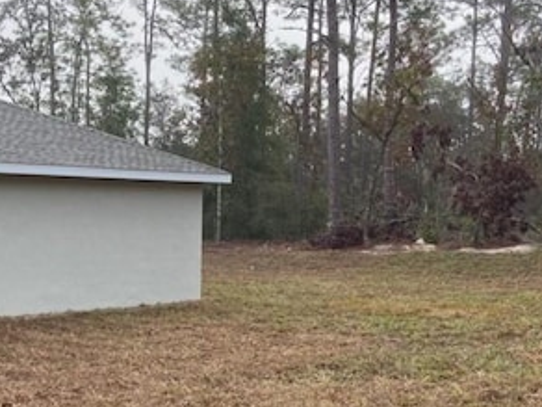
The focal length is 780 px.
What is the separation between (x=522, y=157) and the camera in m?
21.7

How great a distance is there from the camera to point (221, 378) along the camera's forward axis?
6189mm

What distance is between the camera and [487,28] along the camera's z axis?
27.8 m

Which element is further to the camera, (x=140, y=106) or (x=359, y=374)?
(x=140, y=106)

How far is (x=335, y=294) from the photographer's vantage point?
12100mm

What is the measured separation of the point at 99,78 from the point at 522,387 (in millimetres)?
22324

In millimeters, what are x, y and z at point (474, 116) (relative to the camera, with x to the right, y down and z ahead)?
(6913, -2936, 27794)

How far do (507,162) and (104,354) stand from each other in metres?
14.5

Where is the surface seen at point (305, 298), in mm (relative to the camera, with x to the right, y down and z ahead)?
(499, 1413, 11535)

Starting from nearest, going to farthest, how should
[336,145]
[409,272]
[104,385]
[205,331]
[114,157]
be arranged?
[104,385] → [205,331] → [114,157] → [409,272] → [336,145]

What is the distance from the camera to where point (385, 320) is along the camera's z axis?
9356 mm

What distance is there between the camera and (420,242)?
19.5 m

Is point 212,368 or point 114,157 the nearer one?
point 212,368

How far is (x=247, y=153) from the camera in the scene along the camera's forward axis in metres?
22.8

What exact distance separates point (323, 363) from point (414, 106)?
14.9 m

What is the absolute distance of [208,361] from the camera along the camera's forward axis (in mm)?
6836

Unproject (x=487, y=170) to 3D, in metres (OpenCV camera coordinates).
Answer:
(5.14, -0.76, 19.33)

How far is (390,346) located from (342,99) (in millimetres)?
20290

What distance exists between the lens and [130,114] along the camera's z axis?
2619cm

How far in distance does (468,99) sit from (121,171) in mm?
21348

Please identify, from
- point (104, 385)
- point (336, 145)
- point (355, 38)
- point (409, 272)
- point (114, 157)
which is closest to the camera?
point (104, 385)

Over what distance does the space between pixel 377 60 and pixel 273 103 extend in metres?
3.17
